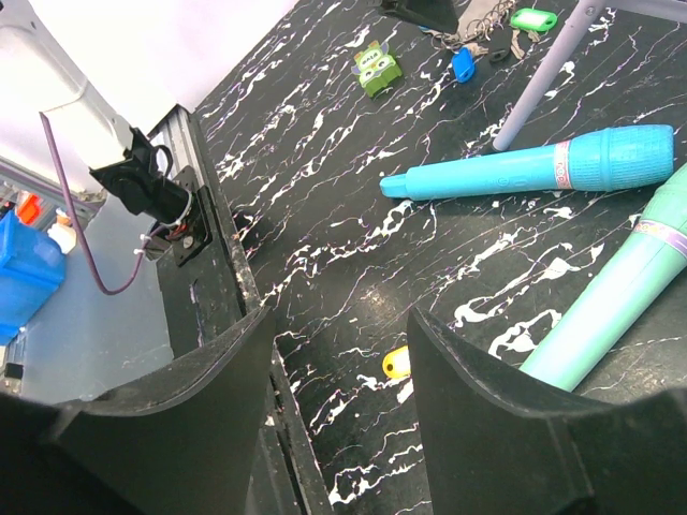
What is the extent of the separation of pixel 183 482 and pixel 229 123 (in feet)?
2.32

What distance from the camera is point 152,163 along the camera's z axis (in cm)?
58.3

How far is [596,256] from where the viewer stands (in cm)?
30.4

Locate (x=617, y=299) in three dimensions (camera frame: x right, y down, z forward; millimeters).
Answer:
(168, 23, 256)

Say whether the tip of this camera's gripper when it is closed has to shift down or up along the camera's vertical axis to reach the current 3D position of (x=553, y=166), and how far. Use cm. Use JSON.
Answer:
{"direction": "up", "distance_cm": 9.1}

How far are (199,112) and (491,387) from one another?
0.83 metres

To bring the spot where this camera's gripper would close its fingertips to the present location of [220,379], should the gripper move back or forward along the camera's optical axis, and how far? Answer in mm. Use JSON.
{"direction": "back", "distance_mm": 62}

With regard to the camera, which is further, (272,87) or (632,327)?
(272,87)

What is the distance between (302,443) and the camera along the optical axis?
15.02 inches

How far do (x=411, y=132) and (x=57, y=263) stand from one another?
77.1 centimetres

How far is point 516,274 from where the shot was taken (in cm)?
33.2

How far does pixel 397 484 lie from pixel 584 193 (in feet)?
0.88

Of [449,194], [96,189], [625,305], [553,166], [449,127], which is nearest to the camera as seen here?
[625,305]

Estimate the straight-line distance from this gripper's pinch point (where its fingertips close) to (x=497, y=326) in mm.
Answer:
214

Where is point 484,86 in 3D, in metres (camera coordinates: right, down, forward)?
(0.144, -0.179, 0.428)

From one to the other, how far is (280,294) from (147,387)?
0.40 m

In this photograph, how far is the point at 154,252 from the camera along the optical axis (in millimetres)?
666

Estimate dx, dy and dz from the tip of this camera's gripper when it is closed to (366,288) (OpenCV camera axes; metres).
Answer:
(0.023, 0.006, 0.258)

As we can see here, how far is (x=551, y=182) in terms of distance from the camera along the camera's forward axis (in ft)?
1.05

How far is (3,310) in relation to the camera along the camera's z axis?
805 mm

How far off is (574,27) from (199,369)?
282mm

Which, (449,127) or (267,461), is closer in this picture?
(267,461)

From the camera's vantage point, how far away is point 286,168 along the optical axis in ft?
1.84

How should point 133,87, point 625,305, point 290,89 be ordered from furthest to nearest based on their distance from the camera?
1. point 133,87
2. point 290,89
3. point 625,305

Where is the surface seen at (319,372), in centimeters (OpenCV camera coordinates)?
(-2.3, 10.5, 39.9)

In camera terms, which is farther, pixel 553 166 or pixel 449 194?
pixel 449 194

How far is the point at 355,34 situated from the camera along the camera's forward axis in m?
0.60
